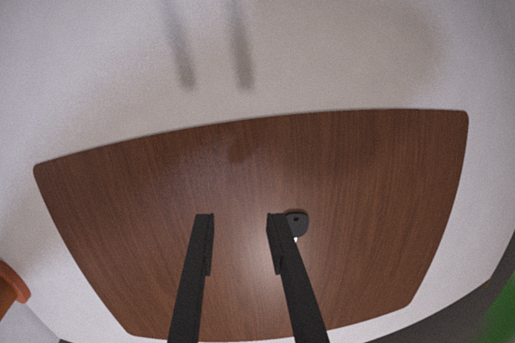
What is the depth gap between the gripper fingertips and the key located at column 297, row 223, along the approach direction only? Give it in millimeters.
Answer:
50
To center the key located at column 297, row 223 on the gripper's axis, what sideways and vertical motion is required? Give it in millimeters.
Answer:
right: 46 / down: 35
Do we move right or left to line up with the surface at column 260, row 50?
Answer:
right
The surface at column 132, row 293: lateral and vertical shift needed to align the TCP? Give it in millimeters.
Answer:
left: 111 / down: 140
